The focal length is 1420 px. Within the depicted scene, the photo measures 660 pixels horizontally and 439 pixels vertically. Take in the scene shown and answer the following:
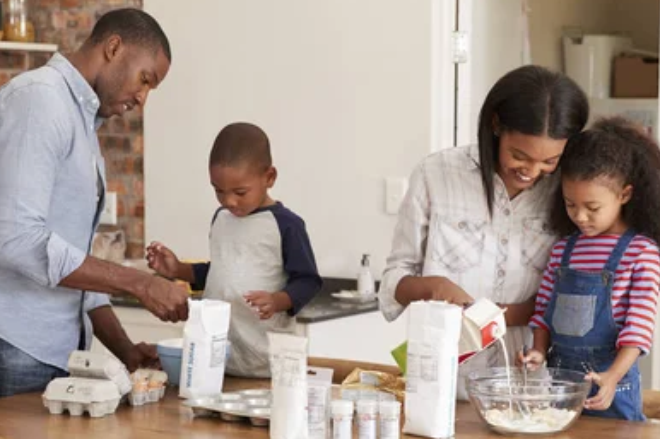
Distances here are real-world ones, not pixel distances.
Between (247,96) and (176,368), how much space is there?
2.29 metres

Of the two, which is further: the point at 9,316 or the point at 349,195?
the point at 349,195

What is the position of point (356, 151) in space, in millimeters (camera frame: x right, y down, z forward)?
(94, -243, 5041)

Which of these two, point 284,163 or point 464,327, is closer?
point 464,327

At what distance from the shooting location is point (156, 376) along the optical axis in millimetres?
3005

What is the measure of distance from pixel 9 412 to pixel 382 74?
7.91ft

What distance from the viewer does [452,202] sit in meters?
2.99

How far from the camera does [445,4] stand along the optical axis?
16.0 ft

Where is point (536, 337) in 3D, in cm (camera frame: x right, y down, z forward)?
(43, 25, 294)

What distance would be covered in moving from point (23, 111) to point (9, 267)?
0.31 meters

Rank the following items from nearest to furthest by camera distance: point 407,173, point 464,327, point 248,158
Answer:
point 464,327
point 248,158
point 407,173

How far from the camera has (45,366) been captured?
120 inches

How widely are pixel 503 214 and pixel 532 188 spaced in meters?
0.08

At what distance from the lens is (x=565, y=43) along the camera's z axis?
642 cm

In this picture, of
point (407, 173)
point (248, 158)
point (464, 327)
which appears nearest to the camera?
point (464, 327)

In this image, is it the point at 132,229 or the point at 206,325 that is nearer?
the point at 206,325

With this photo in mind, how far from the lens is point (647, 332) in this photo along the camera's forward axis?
280cm

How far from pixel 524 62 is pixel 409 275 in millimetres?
2661

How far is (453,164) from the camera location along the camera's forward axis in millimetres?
3026

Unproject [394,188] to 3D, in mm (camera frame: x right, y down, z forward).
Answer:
(224, -108, 4952)

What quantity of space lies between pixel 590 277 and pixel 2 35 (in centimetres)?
328

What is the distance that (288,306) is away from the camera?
3249 millimetres

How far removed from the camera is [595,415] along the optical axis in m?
2.90
